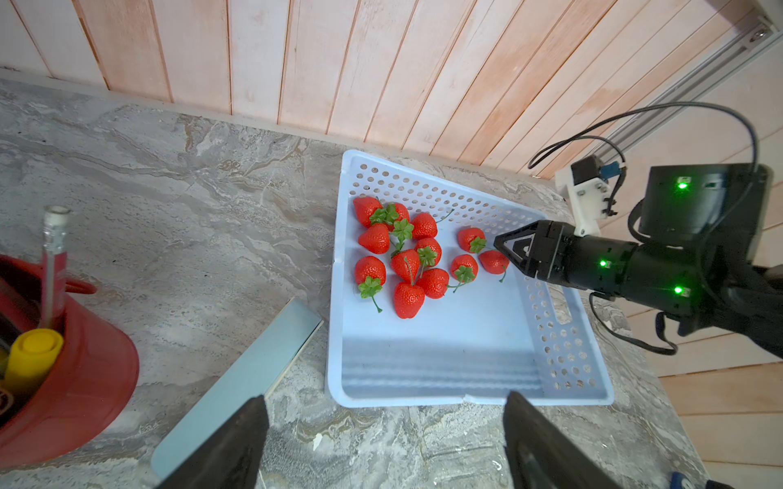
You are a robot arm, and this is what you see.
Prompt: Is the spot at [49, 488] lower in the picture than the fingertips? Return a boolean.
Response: True.

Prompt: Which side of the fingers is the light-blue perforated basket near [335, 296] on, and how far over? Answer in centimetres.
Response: Measured sideways from the fingers, the position of the light-blue perforated basket near [335, 296] is 4.1 cm to the left.

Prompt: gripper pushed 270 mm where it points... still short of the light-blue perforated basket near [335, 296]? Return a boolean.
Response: False

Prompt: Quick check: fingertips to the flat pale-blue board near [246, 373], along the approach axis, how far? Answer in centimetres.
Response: Along the tool axis, the flat pale-blue board near [246, 373] sits beyond the tool tip by 8.3 cm.

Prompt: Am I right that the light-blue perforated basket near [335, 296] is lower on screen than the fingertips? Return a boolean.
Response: False.

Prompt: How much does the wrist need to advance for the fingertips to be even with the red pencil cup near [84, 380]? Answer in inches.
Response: Counting only the direction the gripper points, the red pencil cup near [84, 380] is ahead of the jaw tips by 1.7 in.

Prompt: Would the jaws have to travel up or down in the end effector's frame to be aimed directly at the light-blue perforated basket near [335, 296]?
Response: To aim directly at the light-blue perforated basket near [335, 296], the end effector must shift, in its own frame, down.

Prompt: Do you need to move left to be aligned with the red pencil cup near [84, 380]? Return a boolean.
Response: True

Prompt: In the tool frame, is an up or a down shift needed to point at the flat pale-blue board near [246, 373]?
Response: For pointing at the flat pale-blue board near [246, 373], the required vertical shift in the tool frame is down.

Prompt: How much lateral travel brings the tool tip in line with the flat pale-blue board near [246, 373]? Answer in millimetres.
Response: The arm's lateral step to align the jaws with the flat pale-blue board near [246, 373] is 104 mm to the left.

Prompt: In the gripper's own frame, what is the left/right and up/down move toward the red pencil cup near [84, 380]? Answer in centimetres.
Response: Aligning the claw with the red pencil cup near [84, 380] in the end effector's frame takes 16.8 cm to the left and 4.2 cm down.

